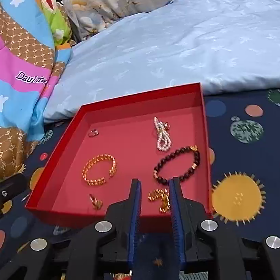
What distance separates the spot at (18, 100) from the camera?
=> about 51.5 centimeters
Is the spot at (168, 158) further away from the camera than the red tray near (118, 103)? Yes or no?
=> no
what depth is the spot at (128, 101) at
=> about 40.1 centimeters
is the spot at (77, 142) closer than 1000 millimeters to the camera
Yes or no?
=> yes
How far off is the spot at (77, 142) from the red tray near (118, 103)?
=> about 11.1 centimeters
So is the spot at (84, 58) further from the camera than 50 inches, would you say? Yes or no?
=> no
